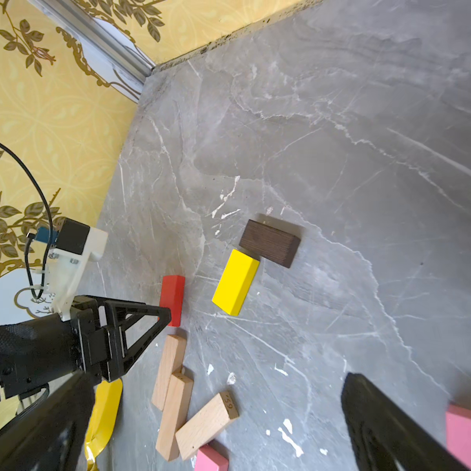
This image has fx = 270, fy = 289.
Is the pink block seen at (466, 437) located at the right of the gripper, in this picture?
a: Yes
b: No
a
Say whether the red block seen at (173, 283) is less than 10 centimetres from the pincer tips.
a: Yes
b: No
b
In the picture from the camera on the wrist, what's the up/down difference between the pink block seen at (466, 437) and the gripper's direction line?
a: up: 6.3 centimetres
b: down: 6.3 centimetres
b
What forward distance along the approach axis separates the fingertips from the pink block seen at (466, 437) (cm)?
1.9 centimetres.
